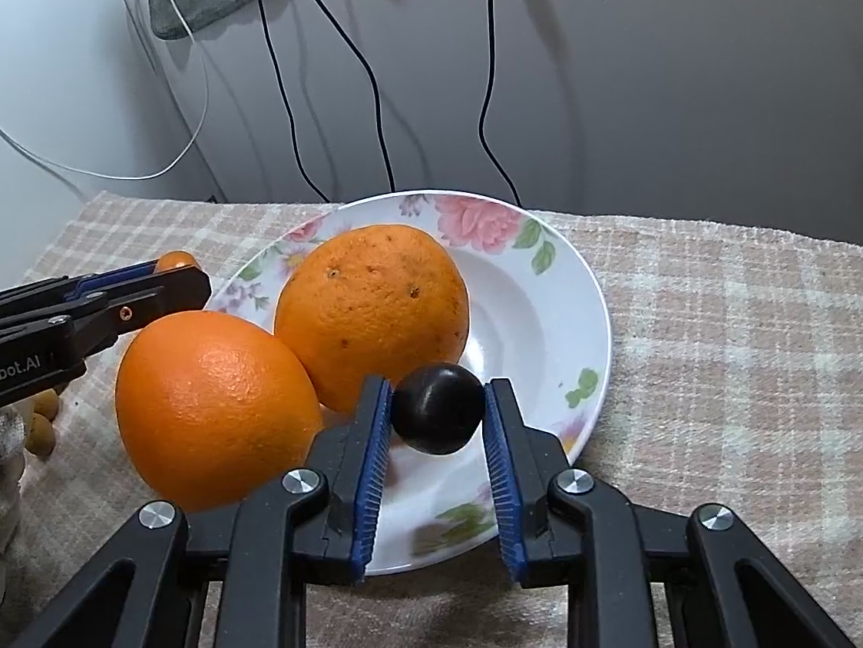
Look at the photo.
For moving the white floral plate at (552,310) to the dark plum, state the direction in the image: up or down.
down

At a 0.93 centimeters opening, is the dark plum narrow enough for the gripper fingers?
no

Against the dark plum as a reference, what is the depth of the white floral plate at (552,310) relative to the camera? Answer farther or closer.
farther

